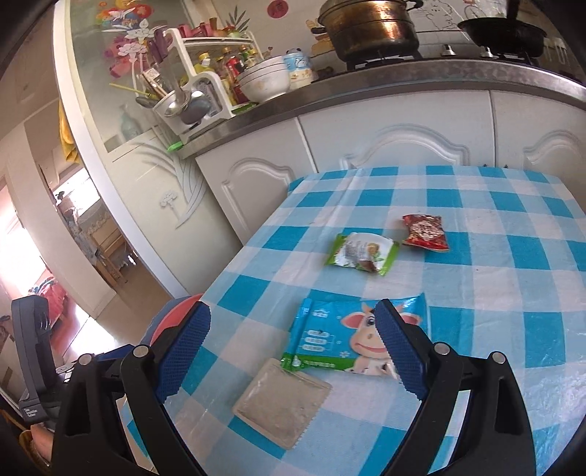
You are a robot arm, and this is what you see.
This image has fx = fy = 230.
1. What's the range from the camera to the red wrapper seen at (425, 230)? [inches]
8.6 in
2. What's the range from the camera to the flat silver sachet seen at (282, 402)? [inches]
5.6 in
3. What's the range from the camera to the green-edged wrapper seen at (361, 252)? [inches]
8.8 in
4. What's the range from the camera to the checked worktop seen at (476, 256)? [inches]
7.2 in
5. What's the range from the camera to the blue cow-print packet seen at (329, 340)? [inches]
6.6 in
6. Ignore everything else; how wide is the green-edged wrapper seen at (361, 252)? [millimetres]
40 mm
